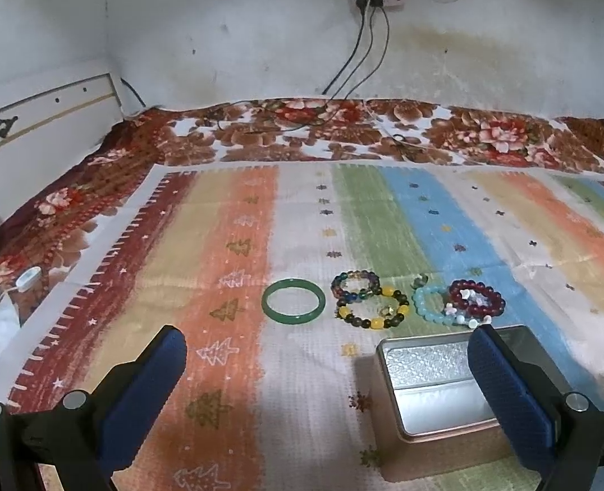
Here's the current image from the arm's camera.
Give the pixel coordinates of a striped cloth.
Answer: (232, 211)
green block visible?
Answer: No
